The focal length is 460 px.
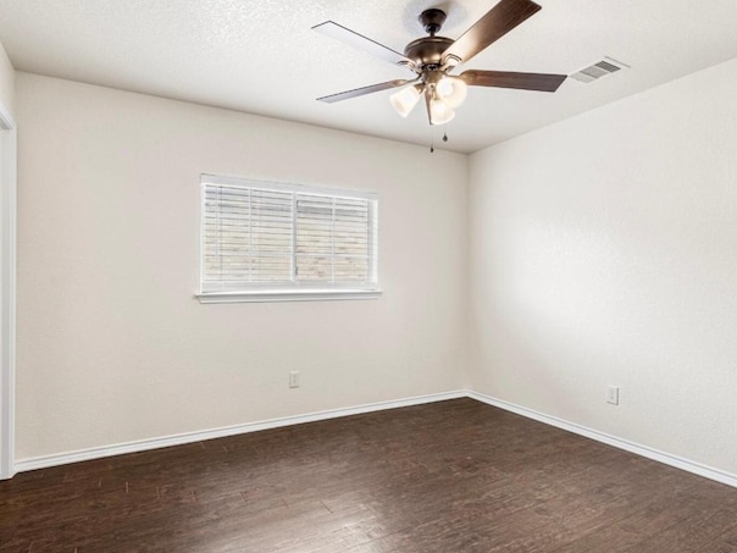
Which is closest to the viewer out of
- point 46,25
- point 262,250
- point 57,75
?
point 46,25

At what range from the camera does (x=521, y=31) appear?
7.74 ft

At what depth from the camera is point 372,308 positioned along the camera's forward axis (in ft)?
13.7

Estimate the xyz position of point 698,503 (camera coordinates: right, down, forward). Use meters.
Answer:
(1.76, 1.21, 2.47)

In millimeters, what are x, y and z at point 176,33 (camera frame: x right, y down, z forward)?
(-999, -1263, 2400)

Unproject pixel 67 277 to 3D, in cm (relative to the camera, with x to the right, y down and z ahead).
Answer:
(-195, 1, 299)

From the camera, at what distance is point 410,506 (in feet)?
7.99

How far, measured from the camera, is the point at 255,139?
3.62 metres

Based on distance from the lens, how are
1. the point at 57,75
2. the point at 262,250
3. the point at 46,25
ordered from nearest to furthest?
the point at 46,25, the point at 57,75, the point at 262,250

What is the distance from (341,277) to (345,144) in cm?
116

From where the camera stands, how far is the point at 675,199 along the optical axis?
9.76 feet

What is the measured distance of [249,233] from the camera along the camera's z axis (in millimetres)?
3646

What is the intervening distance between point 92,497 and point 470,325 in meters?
3.42

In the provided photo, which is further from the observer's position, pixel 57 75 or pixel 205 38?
pixel 57 75

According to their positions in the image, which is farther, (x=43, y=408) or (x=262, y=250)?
(x=262, y=250)

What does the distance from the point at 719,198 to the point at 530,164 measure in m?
1.53

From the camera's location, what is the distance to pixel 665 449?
302cm

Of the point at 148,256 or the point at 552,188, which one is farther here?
the point at 552,188

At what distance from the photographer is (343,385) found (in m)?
4.00

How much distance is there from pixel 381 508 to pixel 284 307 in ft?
5.92

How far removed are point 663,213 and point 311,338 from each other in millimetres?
2713

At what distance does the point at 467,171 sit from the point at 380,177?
1.07 m

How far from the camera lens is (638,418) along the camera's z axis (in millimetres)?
3182
